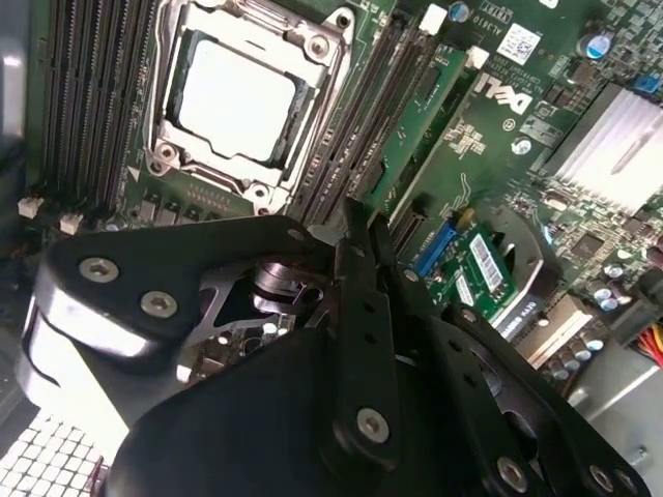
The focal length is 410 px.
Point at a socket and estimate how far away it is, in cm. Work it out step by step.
Location: (233, 98)
Opposite edges: (150, 97), (328, 113)
Size in the image = √((328 - 150)² + (113 - 97)²) = 179 px
Physical size ≈ 7.8 cm
Distance = focal length × physical size / size in the image = 410 × 7.8 / 179 = 17.9 cm
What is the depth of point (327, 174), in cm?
19.3
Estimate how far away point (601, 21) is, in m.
0.16
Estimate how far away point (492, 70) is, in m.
0.17
